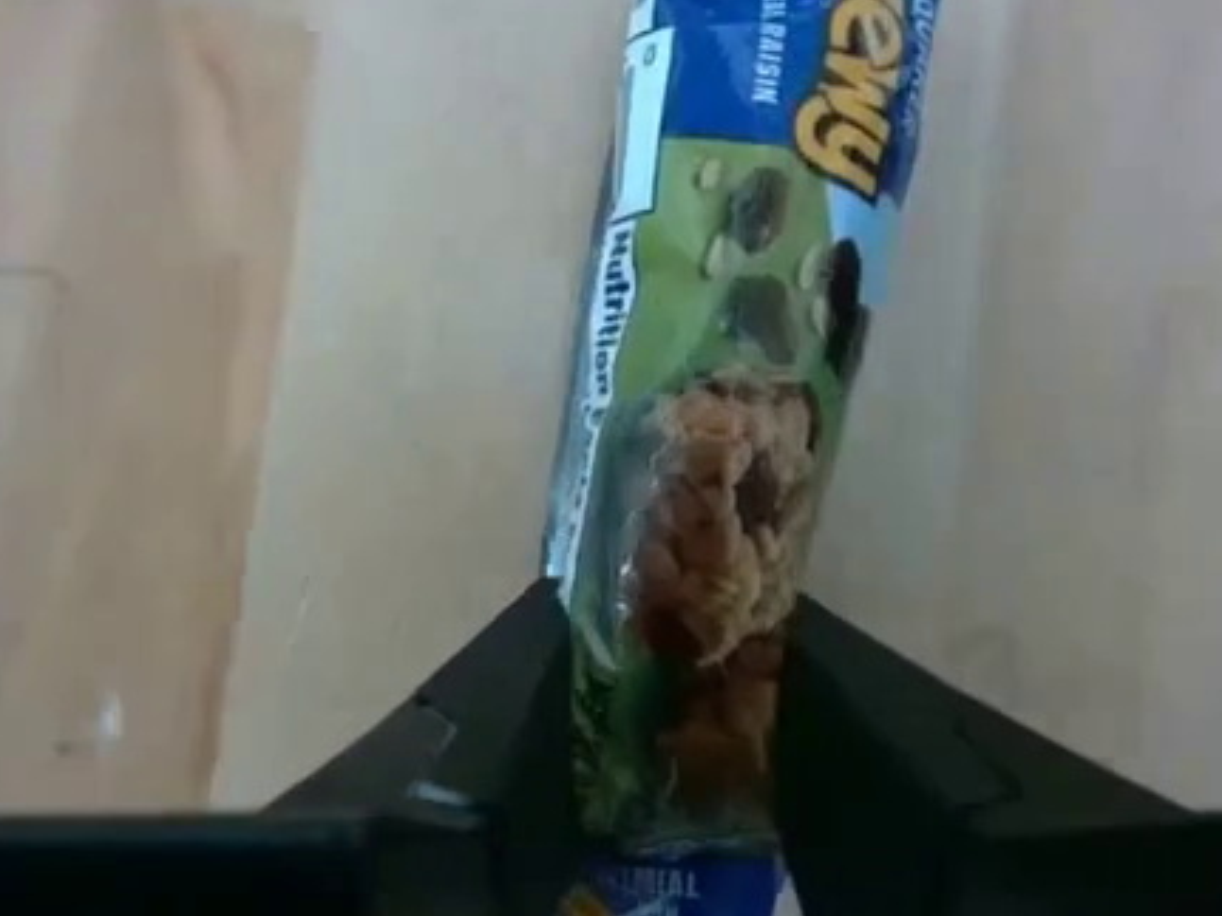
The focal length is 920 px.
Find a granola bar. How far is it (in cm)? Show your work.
Location: (738, 367)
Endpoints: (566, 417), (835, 462)
Size in pixels = sqrt((835 - 566)^2 + (462 - 417)^2) = 273 px
Physical size: about 2.7 cm
Distance = focal length * physical size / size in pixels = 920 * 2.7 / 273 = 9.1 cm
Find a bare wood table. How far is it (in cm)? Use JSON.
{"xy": [89, 367], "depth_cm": 11.5}
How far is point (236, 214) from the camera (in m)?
0.118
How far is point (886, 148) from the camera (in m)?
0.088
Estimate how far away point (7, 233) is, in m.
0.115
